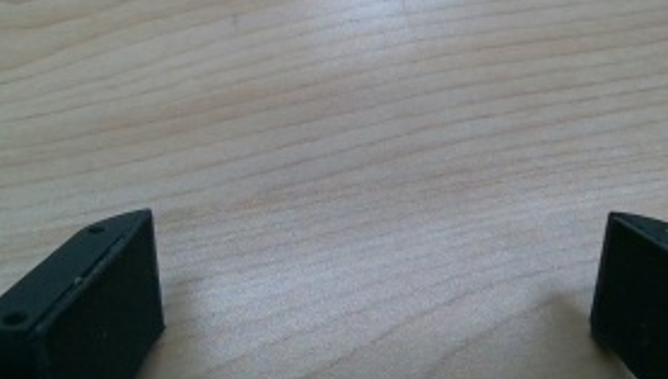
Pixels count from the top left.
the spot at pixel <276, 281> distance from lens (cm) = 10.4
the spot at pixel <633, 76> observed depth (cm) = 13.2
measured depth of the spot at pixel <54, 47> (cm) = 13.6
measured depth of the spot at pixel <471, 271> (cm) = 10.6
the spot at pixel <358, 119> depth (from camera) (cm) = 12.5
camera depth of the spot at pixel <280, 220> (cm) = 11.1
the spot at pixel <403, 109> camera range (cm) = 12.6
